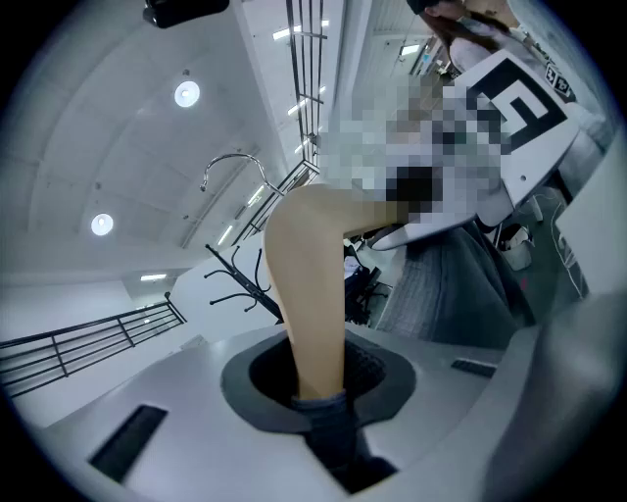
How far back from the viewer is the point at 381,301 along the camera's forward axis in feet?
7.701

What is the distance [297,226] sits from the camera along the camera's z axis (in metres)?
0.094

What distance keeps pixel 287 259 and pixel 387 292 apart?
273.8cm

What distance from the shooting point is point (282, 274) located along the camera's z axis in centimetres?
8.2

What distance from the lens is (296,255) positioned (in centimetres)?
8.9

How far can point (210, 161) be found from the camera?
380.6 cm

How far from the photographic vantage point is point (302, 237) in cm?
9.3

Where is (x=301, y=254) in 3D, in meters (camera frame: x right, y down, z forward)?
(-0.008, 0.002, 0.090)

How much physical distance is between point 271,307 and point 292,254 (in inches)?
29.85

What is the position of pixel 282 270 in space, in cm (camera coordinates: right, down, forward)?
(-1.8, 1.1, 8.3)

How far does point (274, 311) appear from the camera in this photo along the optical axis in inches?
29.49

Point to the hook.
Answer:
(232, 156)

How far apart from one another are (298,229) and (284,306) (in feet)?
0.156

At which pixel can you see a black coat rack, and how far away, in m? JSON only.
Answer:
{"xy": [240, 279], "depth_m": 0.761}

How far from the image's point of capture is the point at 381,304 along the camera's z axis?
2.317 meters
